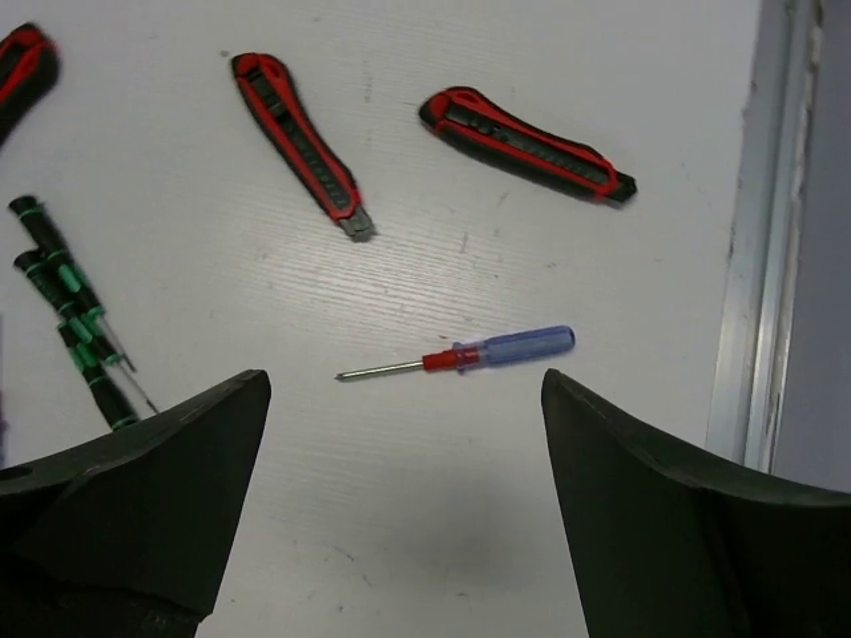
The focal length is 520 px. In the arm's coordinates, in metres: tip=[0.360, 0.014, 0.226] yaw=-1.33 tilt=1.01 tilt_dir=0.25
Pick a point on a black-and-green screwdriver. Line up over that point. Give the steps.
Black-and-green screwdriver: pixel (31, 213)
Going straight down, the gripper lands at: (422, 389)
Offset right in the image ≈ -0.274 m
Offset up in the image ≈ 0.121 m
Image right, in the arm's axes = (cos(yaw), sin(yaw)) = (cos(-1.33), sin(-1.33)) = (0.238, -0.971)
Image up, in the arm's axes = (-sin(yaw), cos(yaw)) = (0.971, 0.238)
Move = offset right × image right + offset up × image up = -0.274 × (0.238, -0.971) + 0.121 × (0.971, 0.238) = (0.052, 0.295) m
Goal = tip + move = (0.360, 0.014) + (0.052, 0.295) = (0.412, 0.309) m
Distance to move = √(0.052² + 0.295²) = 0.300 m
Lined up to begin with (within 0.02 m)? 0.300 ≥ 0.02, so no
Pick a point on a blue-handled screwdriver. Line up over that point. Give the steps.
Blue-handled screwdriver: pixel (533, 344)
Going straight down, the gripper lands at: (422, 389)
Offset right in the image ≈ 0.075 m
Offset up in the image ≈ 0.030 m
Image right, in the arm's axes = (cos(yaw), sin(yaw)) = (cos(-1.33), sin(-1.33)) = (0.238, -0.971)
Image up, in the arm's axes = (-sin(yaw), cos(yaw)) = (0.971, 0.238)
Move = offset right × image right + offset up × image up = 0.075 × (0.238, -0.971) + 0.030 × (0.971, 0.238) = (0.047, -0.066) m
Goal = tip + move = (0.360, 0.014) + (0.047, -0.066) = (0.407, -0.052) m
Distance to move = √(0.047² + (-0.066)²) = 0.081 m
Lined up to begin with (within 0.02 m)? 0.081 ≥ 0.02, so no
